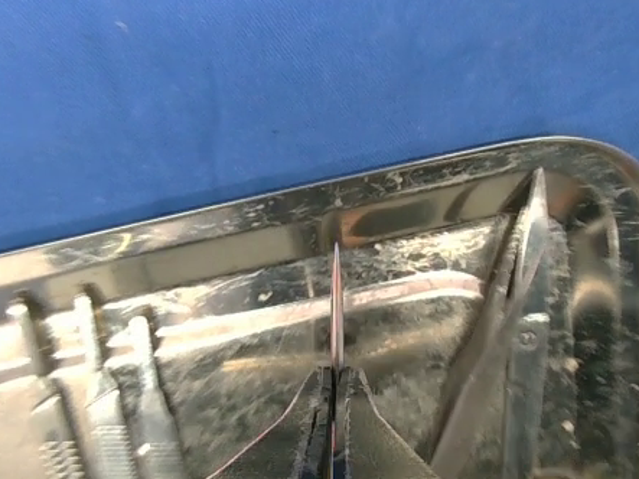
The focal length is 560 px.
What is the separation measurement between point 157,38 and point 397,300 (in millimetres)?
87

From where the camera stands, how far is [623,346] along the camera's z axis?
0.154 metres

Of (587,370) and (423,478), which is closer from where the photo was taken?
(423,478)

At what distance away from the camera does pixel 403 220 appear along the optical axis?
0.146 m

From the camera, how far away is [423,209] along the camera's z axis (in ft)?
0.473

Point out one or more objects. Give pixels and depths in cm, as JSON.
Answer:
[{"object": "steel tray", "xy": [638, 243], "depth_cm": 14.3}, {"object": "thin instrument", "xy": [338, 302], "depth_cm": 15.5}]

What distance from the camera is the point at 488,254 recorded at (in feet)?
0.490

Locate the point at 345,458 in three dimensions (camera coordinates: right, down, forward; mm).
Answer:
(4, 34, 85)

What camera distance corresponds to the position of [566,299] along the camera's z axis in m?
0.152

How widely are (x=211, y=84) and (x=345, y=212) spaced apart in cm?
4.3

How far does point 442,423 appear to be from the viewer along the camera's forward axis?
167 mm

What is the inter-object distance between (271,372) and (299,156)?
0.064 meters

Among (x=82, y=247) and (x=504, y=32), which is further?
(x=82, y=247)

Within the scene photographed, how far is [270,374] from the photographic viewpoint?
163 millimetres

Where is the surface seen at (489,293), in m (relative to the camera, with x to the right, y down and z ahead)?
(0.048, 0.015, 0.153)

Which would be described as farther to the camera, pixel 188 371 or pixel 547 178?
pixel 188 371

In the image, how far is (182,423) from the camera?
0.557 feet

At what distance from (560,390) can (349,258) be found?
7.8 cm
